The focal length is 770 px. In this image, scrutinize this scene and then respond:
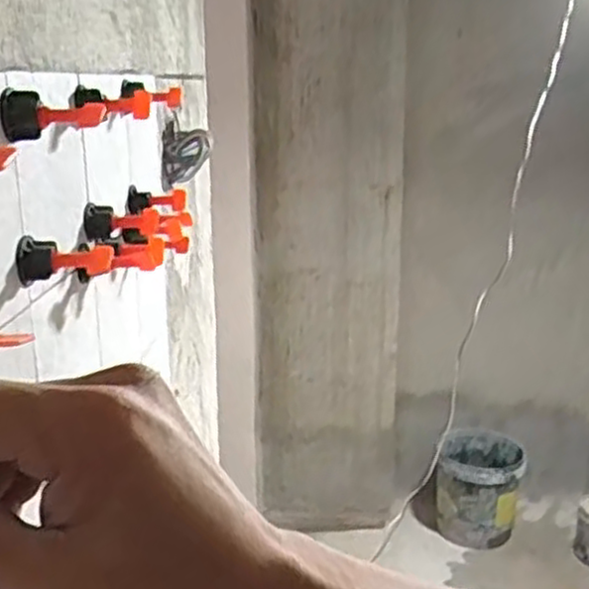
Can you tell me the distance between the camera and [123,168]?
2.526ft

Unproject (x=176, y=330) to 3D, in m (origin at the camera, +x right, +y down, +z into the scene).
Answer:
(-0.189, 0.058, 1.225)

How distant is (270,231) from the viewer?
2756mm

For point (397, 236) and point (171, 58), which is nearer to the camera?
point (171, 58)

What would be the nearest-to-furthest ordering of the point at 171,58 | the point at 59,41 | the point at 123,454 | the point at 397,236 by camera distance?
the point at 123,454 < the point at 59,41 < the point at 171,58 < the point at 397,236

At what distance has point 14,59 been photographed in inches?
21.25

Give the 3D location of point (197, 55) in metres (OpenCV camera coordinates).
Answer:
(-0.169, -0.418, 1.351)

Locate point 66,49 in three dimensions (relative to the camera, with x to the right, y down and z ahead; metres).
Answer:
(-0.196, -0.211, 0.661)

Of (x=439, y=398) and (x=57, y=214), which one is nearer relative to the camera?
(x=57, y=214)

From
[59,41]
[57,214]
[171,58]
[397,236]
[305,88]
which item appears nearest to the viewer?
[57,214]

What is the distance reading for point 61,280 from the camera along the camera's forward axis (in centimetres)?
58.3

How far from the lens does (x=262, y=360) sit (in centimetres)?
294.4

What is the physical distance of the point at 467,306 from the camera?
272.2cm

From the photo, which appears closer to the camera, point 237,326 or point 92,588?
point 92,588

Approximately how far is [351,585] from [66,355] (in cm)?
39.1

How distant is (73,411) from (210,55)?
7.261ft

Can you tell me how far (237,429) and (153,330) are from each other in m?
1.872

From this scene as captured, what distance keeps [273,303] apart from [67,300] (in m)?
2.267

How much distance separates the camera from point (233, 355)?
2.697 metres

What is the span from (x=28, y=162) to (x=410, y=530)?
252.5 cm

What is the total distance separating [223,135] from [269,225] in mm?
442

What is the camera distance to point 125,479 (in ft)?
0.674

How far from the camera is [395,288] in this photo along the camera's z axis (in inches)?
111.56
